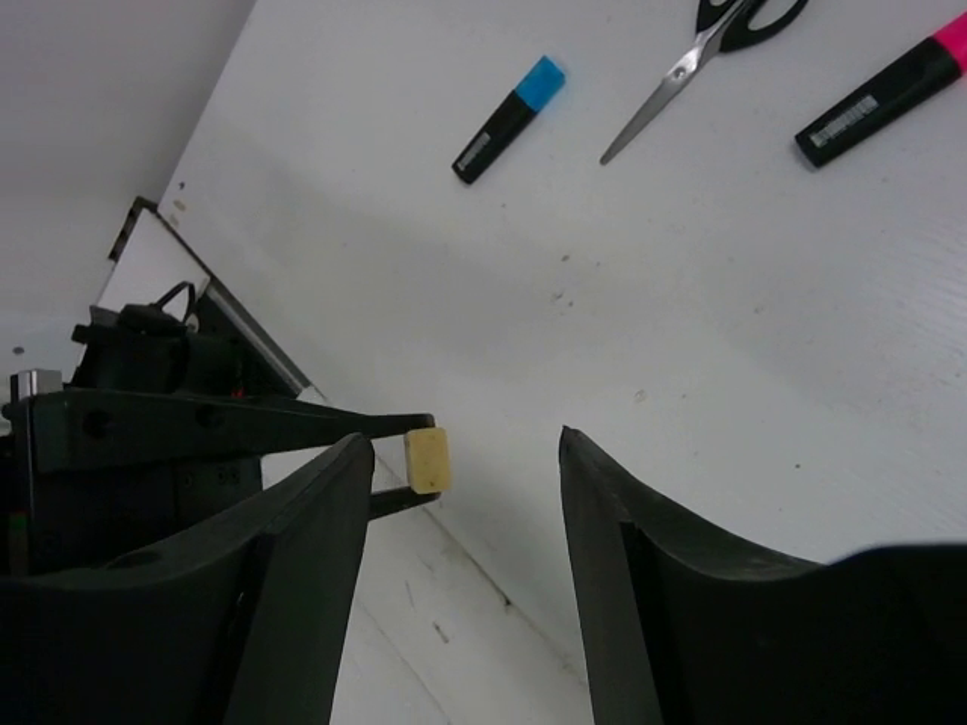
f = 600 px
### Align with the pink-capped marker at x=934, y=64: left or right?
Right

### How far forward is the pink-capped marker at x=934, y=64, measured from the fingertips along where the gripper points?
0.220m

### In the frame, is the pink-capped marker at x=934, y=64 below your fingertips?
No

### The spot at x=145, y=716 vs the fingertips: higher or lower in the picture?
Lower

